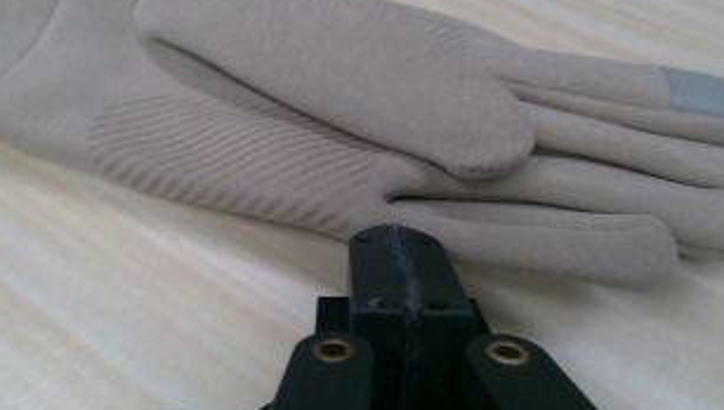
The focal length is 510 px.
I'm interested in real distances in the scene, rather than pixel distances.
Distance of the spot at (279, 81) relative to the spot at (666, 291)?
Taking depth into account, the spot at (666, 291) and the spot at (279, 81) are 11.1 centimeters apart.

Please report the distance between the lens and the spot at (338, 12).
The range from the camera to the spot at (338, 12) is 14.0 centimeters.

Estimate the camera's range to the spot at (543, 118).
The estimated depth of the spot at (543, 118) from the camera is 12.2 centimeters.

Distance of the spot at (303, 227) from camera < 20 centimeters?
yes

